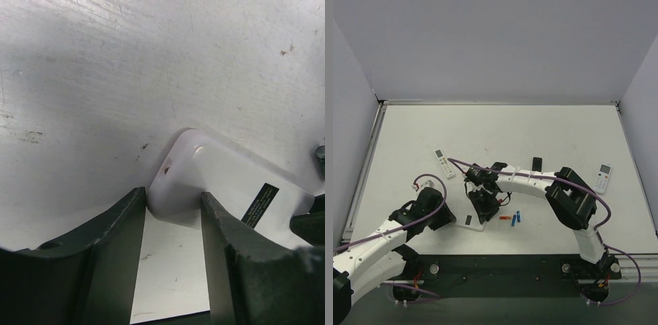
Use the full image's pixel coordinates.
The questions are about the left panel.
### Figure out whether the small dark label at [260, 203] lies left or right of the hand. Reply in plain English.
The small dark label at [260, 203] lies to the gripper's right.

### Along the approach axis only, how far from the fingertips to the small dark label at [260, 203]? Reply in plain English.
The axial distance from the jaws to the small dark label at [260, 203] is 1.1 centimetres.

